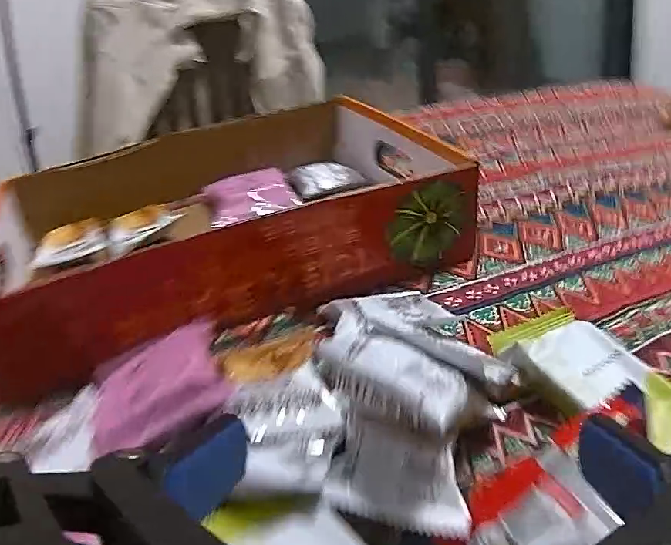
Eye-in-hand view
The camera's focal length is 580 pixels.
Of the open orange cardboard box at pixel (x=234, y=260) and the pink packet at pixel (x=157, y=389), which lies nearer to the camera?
pink packet
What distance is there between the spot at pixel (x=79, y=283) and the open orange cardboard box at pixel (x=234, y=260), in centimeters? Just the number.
8.6
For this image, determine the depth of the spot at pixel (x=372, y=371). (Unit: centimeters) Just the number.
20.4
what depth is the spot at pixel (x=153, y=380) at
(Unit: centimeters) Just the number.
26.9
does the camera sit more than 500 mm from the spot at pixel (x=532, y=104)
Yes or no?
Yes
